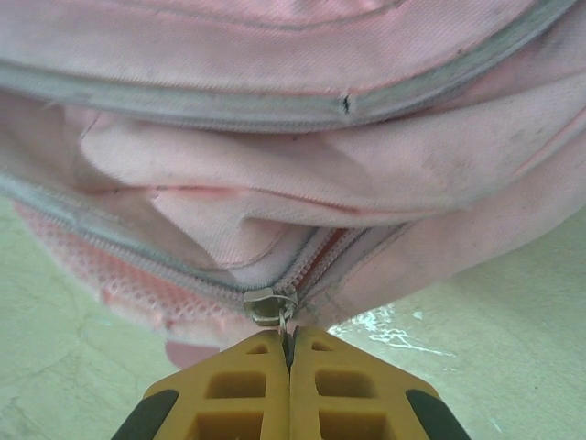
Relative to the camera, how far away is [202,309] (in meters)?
0.11

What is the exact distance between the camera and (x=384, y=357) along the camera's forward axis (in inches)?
5.83

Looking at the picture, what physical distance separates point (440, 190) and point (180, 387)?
0.07 meters

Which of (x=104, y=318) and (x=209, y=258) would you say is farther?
(x=104, y=318)

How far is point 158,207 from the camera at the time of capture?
0.10 meters

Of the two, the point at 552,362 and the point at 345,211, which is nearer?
the point at 345,211

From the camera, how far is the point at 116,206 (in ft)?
0.32

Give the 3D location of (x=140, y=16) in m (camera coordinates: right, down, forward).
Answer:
(-0.037, -0.049, 0.088)

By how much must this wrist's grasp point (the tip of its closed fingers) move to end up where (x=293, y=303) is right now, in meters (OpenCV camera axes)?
(0.000, -0.010, 0.005)

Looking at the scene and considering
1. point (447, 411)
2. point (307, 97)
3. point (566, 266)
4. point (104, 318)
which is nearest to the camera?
point (447, 411)

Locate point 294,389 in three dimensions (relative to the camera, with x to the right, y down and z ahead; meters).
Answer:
(0.001, 0.030, 0.064)

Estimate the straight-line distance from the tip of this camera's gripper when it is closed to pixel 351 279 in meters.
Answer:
0.03

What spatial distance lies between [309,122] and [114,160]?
54 mm

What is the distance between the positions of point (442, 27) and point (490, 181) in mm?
38

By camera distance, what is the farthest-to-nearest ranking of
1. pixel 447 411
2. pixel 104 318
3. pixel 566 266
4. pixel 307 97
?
pixel 104 318 > pixel 566 266 > pixel 307 97 > pixel 447 411

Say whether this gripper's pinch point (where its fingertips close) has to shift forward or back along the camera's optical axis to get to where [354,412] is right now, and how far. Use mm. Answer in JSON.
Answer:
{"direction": "back", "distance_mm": 35}

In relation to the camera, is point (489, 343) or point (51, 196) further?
point (489, 343)

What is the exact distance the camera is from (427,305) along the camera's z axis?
0.14 metres

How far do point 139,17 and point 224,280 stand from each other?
0.228 feet

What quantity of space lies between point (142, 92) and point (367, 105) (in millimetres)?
54

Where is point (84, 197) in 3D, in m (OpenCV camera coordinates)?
(-0.057, -0.006, 0.099)

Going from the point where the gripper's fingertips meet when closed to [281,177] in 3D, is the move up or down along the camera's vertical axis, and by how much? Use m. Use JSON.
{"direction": "up", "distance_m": 0.044}

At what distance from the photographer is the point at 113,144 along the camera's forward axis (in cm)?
9.8

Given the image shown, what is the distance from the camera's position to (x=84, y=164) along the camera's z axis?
10.0 cm

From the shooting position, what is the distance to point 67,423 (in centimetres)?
21.6

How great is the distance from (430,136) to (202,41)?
0.195ft

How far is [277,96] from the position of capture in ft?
0.28
